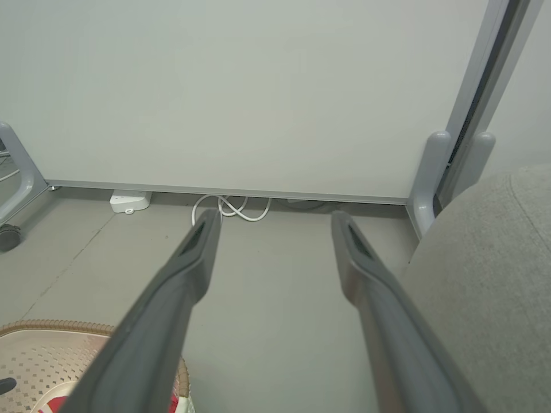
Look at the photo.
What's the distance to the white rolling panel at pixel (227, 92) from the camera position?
512 millimeters
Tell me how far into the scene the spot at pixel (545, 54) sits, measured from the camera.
403 millimeters
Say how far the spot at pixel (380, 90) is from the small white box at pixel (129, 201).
638 millimeters
